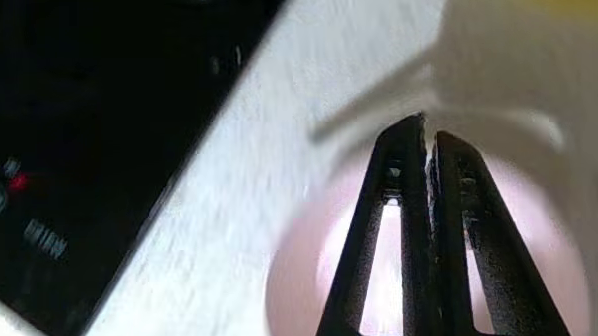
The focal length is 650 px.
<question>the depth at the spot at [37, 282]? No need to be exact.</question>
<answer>32 centimetres</answer>
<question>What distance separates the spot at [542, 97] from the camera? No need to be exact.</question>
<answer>26 centimetres</answer>
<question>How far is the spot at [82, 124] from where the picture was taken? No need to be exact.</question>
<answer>31 centimetres</answer>
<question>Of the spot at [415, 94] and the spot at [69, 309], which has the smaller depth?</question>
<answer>the spot at [415, 94]</answer>
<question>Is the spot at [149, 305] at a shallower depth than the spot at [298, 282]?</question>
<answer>no</answer>
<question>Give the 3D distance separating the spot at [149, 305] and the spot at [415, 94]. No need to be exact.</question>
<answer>16 centimetres</answer>
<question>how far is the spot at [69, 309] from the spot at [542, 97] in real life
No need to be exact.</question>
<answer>24 centimetres</answer>
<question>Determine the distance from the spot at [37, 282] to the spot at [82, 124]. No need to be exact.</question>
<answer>8 centimetres</answer>
